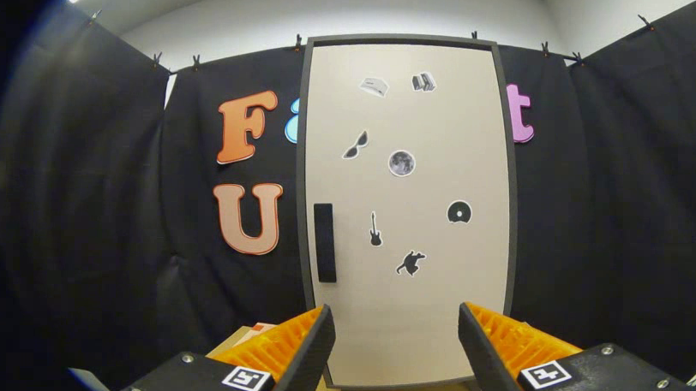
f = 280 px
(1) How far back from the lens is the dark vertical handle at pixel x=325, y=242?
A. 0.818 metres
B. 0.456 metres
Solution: B
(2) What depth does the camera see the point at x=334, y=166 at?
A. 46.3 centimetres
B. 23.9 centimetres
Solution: A
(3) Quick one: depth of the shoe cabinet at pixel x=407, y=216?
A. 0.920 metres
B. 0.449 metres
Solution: B
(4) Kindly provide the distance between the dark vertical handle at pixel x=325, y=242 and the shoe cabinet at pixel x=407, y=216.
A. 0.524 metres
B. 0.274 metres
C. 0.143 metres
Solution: C
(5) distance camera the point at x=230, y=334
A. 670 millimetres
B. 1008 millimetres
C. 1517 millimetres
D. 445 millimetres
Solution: B
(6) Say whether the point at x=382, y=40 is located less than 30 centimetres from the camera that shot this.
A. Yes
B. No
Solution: B
